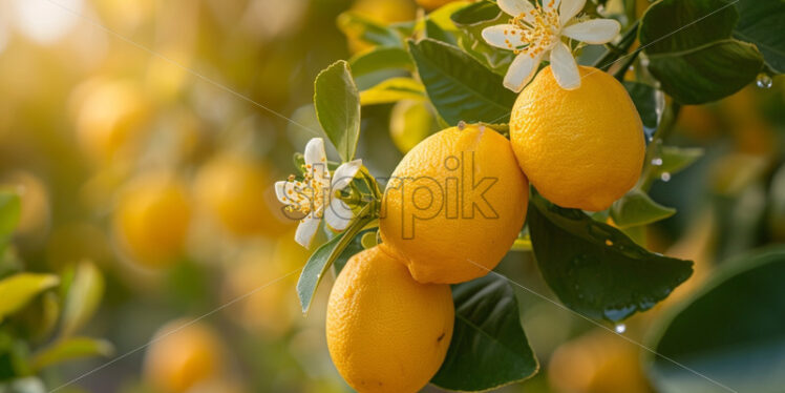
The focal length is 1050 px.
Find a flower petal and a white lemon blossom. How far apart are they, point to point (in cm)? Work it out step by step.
Flower petal: pixel (593, 30), depth ≈ 43.7 cm
White lemon blossom: pixel (318, 192), depth ≈ 44.8 cm
Offset across the image ≈ 13.4 cm
Depth offset = 44.8 - 43.7 = 1.1 cm
Total distance = √(offset across the image² + depth offset²) = √(13.4² + 1.1²) = 13.4 cm
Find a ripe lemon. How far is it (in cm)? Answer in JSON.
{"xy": [453, 204], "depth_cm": 42.5}
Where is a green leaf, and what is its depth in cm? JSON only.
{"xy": [599, 264], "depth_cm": 47.7}
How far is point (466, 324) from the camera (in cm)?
50.7
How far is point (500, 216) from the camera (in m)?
0.429
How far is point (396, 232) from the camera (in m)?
0.435
